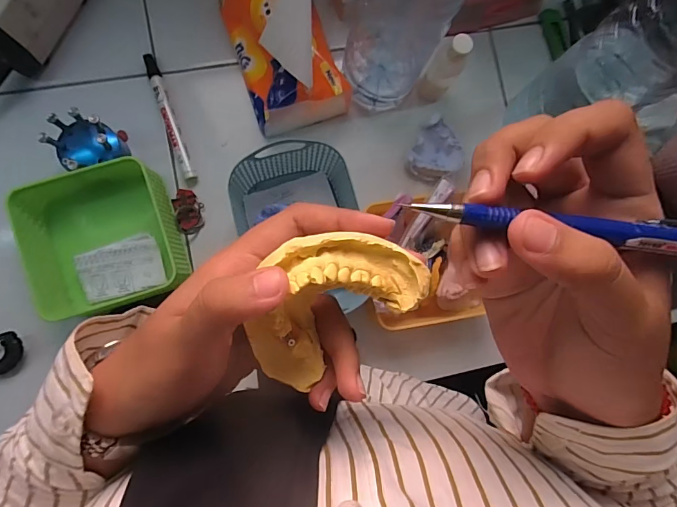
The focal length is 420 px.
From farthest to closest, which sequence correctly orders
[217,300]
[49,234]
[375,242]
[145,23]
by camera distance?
1. [145,23]
2. [49,234]
3. [375,242]
4. [217,300]

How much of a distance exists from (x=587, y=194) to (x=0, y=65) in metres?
0.539

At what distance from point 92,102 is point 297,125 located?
228 mm

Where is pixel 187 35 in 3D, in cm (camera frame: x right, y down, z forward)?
(-17.4, -25.2, 48.7)

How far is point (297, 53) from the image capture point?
39.4cm

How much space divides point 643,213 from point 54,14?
53.8cm

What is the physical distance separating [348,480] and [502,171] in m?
0.143

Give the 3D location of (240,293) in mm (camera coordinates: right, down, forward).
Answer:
(-34, 14, 147)

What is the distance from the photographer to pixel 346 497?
0.177 meters

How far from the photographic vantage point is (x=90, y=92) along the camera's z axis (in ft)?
1.540

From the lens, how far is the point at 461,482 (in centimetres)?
18.9

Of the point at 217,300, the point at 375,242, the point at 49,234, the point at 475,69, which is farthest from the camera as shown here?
the point at 475,69

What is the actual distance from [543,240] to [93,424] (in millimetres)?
192

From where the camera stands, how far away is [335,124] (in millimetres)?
493

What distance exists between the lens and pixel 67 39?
1.519 feet

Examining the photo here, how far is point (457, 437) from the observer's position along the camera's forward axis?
217mm

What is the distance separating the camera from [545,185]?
0.544 feet

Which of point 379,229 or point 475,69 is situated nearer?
point 379,229

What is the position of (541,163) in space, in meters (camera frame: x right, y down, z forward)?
(0.062, -0.028, 0.130)

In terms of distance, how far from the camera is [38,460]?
7.61 inches

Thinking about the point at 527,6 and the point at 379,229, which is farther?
the point at 527,6

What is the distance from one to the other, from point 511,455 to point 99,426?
0.633 ft
